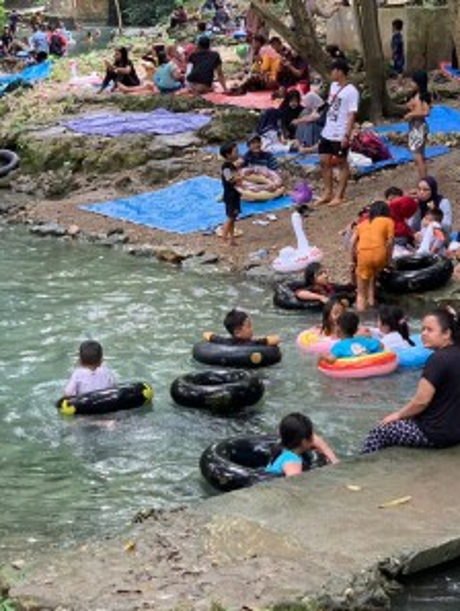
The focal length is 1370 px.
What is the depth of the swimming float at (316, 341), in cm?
1322.7
